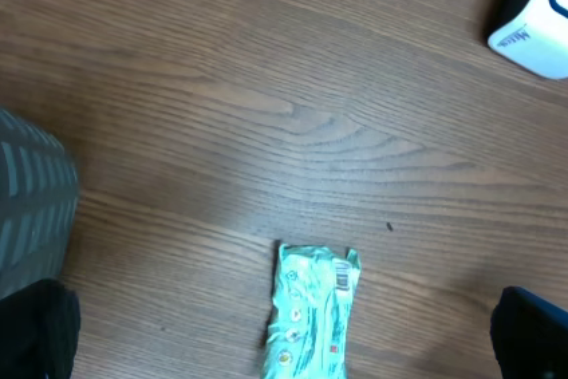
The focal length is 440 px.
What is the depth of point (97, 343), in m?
0.365
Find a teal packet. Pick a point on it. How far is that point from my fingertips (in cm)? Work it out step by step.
Where the fingertips would meet: pixel (276, 306), depth ~ 9.5 cm
Teal packet: pixel (315, 276), depth ~ 37.1 cm
Forward = object depth - fingertip depth = 37.1 - 9.5 = 27.6 cm
Right of the fingertips ~ 3.0 cm
Down from the fingertips ~ 7.2 cm
Straight-line distance = sqrt(forward**2 + right**2 + down**2) = sqrt(27.6**2 + 3.0**2 + 7.2**2) = 28.7 cm
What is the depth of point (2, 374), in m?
0.076
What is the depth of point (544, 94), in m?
0.438
